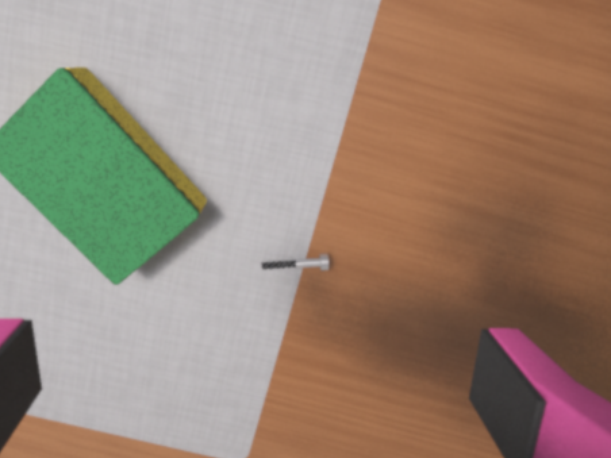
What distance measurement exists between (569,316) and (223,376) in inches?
9.63

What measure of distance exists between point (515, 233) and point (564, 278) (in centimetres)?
4.8

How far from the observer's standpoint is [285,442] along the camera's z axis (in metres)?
0.381

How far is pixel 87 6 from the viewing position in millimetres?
271

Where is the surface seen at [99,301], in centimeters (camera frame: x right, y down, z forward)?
(-14.7, 5.2, 33.5)

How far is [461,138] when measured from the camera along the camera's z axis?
1.012 ft

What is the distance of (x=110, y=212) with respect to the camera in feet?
0.908

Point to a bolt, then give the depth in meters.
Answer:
(299,264), 0.322 meters

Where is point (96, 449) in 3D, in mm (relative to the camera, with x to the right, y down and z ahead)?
(-166, 175, 377)

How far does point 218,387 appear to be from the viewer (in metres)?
0.362

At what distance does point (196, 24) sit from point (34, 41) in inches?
3.91

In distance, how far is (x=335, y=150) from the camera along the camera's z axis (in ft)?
1.007

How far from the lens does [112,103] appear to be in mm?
278

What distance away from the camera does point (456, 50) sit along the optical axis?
0.291 metres

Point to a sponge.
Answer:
(93, 173)
